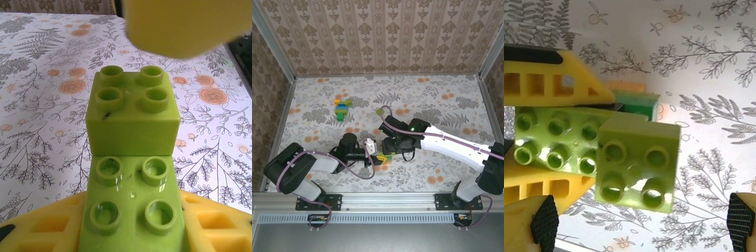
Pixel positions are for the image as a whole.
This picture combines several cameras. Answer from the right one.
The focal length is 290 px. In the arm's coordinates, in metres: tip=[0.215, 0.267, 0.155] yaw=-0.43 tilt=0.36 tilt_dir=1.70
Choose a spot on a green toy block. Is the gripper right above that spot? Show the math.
Green toy block: pixel (623, 156)
Where the gripper would land: (651, 185)
Error right in the picture ~ -0.010 m
Error up in the picture ~ 0.011 m
Picture right, in the arm's axes = (cos(yaw), sin(yaw)) = (cos(-0.43), sin(-0.43)) = (0.909, -0.417)
Picture up, in the arm's axes = (-sin(yaw), cos(yaw)) = (0.417, 0.909)
Move = error right * picture right + error up * picture up = -0.010 * (0.909, -0.417) + 0.011 * (0.417, 0.909) = (-0.005, 0.014) m
New position = tip + move = (0.215, 0.267) + (-0.005, 0.014) = (0.210, 0.281) m
Length of the move = sqrt((-0.005)**2 + 0.014**2) = 0.015 m
Lined up (within 0.02 m)? 0.015 < 0.02, so yes
